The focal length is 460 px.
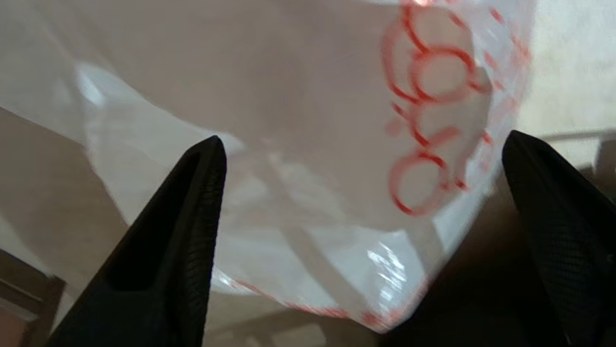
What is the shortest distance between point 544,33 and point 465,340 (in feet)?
0.917

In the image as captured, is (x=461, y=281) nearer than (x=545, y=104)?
No

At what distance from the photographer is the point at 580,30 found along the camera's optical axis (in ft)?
1.126

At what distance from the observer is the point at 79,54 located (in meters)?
0.305

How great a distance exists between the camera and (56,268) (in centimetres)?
45.0

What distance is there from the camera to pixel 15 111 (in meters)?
0.324

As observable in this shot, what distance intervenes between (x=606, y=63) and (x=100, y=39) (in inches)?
15.13

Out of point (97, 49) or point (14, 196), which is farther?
point (14, 196)

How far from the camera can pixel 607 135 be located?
1.383 feet

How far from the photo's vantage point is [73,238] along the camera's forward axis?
42.7 cm

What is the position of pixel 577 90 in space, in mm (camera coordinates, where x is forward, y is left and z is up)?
(386, -232, 71)

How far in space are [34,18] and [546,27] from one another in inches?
13.72

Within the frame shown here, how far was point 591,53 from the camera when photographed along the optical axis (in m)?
0.360

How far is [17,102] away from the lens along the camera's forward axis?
0.320 metres

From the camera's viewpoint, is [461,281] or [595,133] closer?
[595,133]

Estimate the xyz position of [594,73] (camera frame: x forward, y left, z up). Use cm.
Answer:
(37.4, -23.9, 8.4)

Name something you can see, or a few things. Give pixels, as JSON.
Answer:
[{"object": "new bag", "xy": [330, 87]}]

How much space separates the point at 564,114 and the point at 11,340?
0.522 meters
